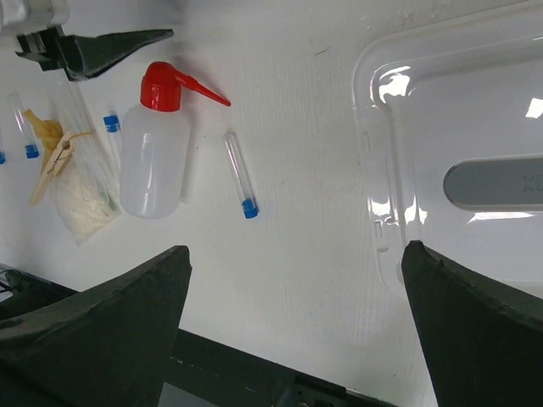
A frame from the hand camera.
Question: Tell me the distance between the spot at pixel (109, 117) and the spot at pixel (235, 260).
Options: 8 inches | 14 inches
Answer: 8 inches

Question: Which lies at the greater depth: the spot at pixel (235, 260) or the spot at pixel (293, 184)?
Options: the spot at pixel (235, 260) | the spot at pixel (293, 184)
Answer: the spot at pixel (235, 260)

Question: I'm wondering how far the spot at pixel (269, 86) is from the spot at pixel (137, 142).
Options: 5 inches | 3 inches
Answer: 5 inches

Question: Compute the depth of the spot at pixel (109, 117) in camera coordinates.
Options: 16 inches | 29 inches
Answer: 16 inches

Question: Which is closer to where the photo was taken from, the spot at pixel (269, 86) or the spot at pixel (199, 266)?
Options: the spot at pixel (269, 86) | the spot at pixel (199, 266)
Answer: the spot at pixel (269, 86)

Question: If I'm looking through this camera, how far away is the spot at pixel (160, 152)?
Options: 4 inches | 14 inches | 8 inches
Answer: 14 inches

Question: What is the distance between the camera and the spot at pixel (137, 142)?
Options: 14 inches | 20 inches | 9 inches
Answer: 14 inches

